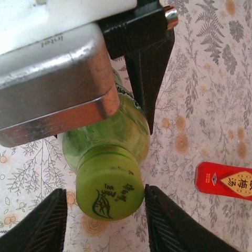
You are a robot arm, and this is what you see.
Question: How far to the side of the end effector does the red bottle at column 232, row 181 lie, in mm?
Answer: 219 mm right

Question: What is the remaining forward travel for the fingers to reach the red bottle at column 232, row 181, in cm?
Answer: About 19.5 cm

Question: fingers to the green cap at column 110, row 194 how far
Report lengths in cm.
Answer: About 1.2 cm

